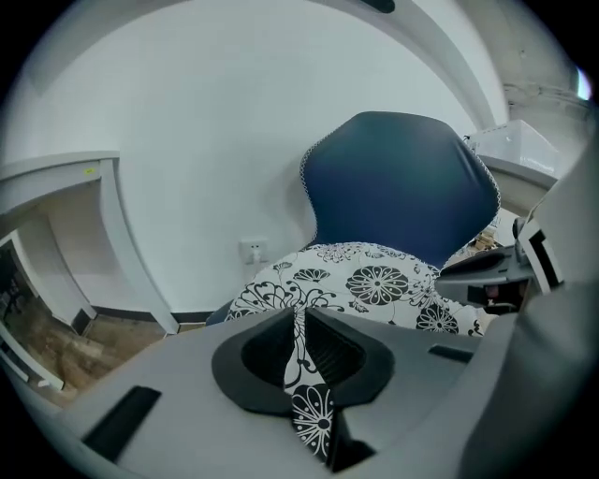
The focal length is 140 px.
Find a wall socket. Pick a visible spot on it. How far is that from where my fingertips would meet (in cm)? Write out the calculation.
Where the fingertips would meet: pixel (310, 304), depth ≈ 11.0 cm
Wall socket: pixel (248, 245), depth ≈ 43.2 cm
Forward = object depth − fingertip depth = 43.2 − 11.0 = 32.2 cm
Right of the fingertips ≈ -17.3 cm
Down from the fingertips ≈ -3.5 cm
Distance = √(forward² + right² + down²) = √(32.2² + (-17.3)² + (-3.5)²) = 36.7 cm
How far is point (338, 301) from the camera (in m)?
0.190
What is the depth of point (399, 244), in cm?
33.2
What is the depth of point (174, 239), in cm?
35.4
